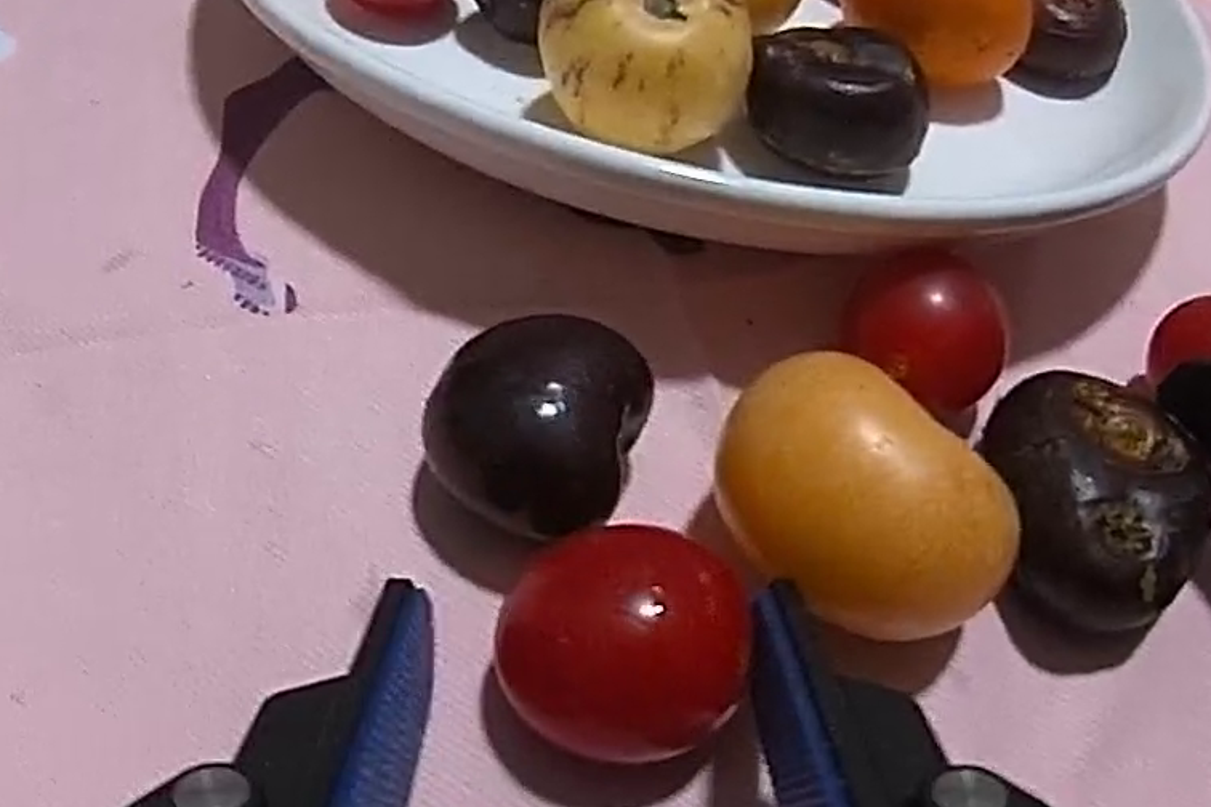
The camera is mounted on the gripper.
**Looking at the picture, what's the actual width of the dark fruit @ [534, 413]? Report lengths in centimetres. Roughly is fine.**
3 cm

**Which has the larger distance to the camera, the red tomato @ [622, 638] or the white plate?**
the white plate

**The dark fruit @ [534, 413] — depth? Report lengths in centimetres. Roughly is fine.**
13 cm

